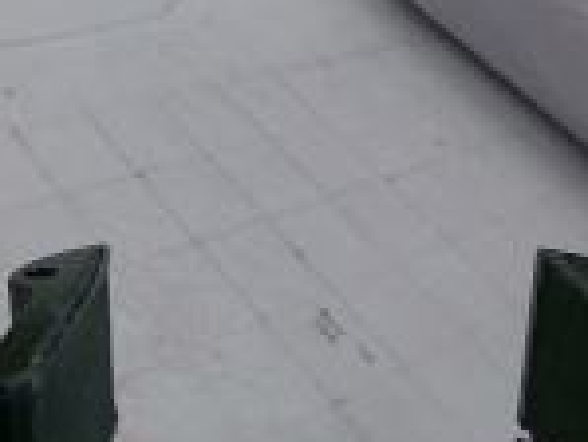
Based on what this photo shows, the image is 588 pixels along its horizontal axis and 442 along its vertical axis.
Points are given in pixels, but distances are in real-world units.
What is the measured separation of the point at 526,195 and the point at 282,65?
0.254 ft

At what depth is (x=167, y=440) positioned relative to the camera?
0.484ft

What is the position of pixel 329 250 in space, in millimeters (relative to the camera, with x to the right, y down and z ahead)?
(8, 7, 197)

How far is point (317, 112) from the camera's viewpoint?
23.8 cm

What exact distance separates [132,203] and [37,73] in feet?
0.168

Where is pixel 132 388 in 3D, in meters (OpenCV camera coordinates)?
(-0.030, 0.031, 0.153)

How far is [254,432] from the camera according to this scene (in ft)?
0.505

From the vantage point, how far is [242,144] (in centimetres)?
21.7

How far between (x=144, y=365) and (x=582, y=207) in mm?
138

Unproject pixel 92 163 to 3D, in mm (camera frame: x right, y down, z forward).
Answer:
(-47, -13, 196)

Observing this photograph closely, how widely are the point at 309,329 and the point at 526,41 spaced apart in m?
0.129

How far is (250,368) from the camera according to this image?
165 mm

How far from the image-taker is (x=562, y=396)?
97mm

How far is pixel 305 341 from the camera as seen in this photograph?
175 millimetres

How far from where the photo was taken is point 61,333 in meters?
0.080

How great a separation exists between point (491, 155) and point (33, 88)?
12.5 cm

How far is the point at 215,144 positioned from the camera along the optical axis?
0.702ft

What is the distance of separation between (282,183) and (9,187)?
0.212 feet
